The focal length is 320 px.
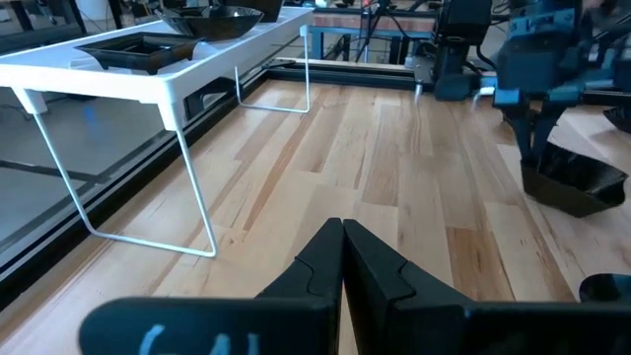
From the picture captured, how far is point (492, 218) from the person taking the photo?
1.054 ft

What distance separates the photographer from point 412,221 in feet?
1.040

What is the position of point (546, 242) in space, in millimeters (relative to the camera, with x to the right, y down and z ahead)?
(212, 56, 294)

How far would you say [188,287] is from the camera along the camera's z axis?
249 millimetres

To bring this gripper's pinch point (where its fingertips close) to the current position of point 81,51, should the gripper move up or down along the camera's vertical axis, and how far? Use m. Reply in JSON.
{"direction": "up", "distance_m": 0.114}

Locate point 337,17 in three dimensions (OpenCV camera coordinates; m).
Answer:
(0.096, -0.803, 1.552)

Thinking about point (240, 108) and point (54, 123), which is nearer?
point (240, 108)

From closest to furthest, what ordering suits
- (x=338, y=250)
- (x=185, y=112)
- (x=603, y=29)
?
1. (x=338, y=250)
2. (x=603, y=29)
3. (x=185, y=112)

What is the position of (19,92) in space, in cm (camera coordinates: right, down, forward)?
(-19.5, -5.9, 20.6)

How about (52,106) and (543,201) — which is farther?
(52,106)

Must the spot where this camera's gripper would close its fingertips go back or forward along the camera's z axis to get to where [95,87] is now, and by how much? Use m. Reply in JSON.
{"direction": "forward", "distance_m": 0.079}

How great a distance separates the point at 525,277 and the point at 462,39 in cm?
46.3

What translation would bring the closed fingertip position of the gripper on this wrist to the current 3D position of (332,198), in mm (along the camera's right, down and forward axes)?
(6, -1, 238)

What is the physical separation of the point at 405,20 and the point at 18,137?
2816 millimetres

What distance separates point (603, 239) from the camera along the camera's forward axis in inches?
11.75

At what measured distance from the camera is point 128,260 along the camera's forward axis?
269 millimetres

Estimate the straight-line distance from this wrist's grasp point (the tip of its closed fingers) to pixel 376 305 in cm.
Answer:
4.2

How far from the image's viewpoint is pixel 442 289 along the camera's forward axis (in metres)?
0.062

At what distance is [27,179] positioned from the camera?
74.89 inches

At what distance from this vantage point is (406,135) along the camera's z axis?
479 mm

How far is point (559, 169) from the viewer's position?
1.227 ft

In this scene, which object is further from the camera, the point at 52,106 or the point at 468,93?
the point at 52,106

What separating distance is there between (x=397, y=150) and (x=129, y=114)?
9.211 feet

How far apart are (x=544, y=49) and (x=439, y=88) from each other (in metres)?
0.351

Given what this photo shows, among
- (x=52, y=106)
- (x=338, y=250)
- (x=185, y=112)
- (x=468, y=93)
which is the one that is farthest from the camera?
(x=52, y=106)

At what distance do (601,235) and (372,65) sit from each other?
0.537m

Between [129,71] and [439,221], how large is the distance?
0.290 metres
